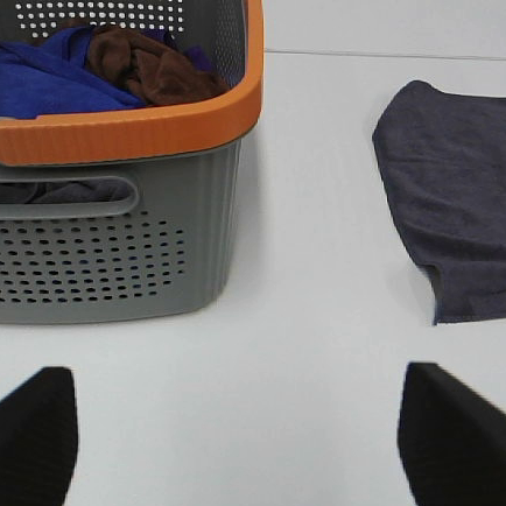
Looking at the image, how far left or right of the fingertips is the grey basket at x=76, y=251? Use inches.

3.8 inches to the left.

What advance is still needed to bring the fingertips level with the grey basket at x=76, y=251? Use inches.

9.2 inches.

